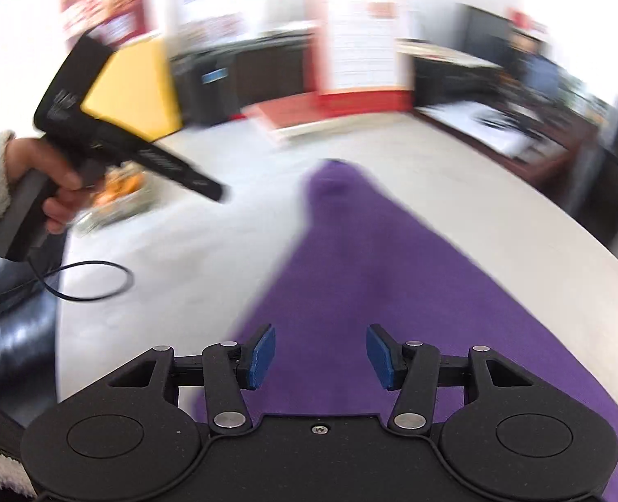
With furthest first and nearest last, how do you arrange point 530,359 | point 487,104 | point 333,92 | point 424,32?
point 424,32, point 487,104, point 333,92, point 530,359

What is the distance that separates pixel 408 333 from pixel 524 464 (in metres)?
0.198

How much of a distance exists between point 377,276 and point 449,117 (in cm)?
54.5

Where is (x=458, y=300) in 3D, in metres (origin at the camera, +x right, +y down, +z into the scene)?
(0.132, 0.044, 0.248)

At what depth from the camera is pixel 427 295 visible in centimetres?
25.3

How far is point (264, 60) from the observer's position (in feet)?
1.727

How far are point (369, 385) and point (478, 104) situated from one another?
84.2 cm

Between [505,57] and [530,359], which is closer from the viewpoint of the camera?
[530,359]

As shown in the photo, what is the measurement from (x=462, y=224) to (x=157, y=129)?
0.579m

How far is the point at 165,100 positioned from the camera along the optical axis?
51.5 cm

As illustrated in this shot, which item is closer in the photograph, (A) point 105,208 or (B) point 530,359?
(B) point 530,359

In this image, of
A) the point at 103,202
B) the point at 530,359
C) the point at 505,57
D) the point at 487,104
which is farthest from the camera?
the point at 505,57

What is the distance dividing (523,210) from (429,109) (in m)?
0.415

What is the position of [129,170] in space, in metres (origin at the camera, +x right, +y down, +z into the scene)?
(-0.274, -0.123, 0.400)

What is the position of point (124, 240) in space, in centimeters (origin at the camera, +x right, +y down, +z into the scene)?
(-22.7, -1.4, 32.9)

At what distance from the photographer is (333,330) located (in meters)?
0.233

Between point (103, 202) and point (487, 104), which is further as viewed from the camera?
point (487, 104)

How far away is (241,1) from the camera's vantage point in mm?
494

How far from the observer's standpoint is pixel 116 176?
0.391 m

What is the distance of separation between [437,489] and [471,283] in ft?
0.858

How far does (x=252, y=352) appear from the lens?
93mm

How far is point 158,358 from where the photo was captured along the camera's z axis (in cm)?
7.8

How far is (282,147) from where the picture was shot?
473mm
